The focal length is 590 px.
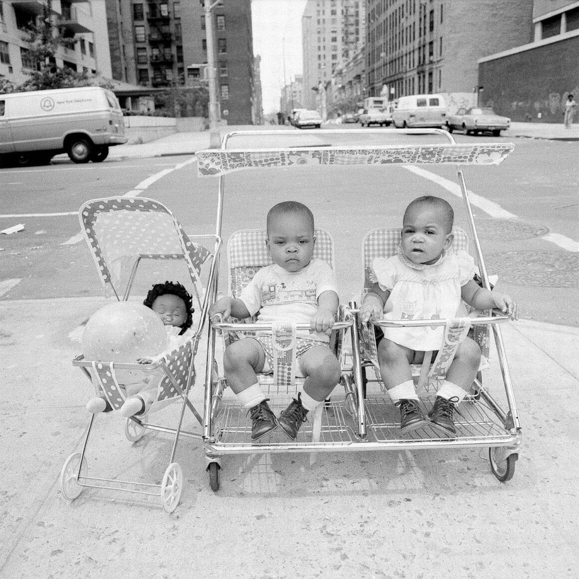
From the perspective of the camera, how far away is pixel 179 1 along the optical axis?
7300 centimetres

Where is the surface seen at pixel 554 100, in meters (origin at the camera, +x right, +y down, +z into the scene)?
(15.79, -11.30, 35.06)

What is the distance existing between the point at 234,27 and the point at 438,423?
81.7m

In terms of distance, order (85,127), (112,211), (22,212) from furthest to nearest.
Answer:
(85,127) → (22,212) → (112,211)

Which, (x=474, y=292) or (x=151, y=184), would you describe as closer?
(x=474, y=292)

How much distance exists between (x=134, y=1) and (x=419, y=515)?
8065 cm

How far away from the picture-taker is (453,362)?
9.21 feet

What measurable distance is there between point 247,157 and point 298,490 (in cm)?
160

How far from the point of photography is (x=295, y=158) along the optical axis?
9.58ft

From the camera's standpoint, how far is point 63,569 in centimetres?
222

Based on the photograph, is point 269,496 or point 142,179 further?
point 142,179

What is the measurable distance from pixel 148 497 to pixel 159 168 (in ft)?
48.4

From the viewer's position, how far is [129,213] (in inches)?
114

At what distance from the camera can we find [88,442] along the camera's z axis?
316 cm

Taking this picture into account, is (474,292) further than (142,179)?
No

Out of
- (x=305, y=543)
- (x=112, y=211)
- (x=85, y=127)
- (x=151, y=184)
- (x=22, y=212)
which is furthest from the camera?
(x=85, y=127)

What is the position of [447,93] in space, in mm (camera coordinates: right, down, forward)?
(15761, -19534, 58469)

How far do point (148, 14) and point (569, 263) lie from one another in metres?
77.7

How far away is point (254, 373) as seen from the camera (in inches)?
110

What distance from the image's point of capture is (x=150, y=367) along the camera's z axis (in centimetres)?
240

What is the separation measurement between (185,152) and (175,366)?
20.8 metres

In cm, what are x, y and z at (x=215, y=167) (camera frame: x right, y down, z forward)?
(-37, -61, 293)

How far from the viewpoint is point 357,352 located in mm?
2781
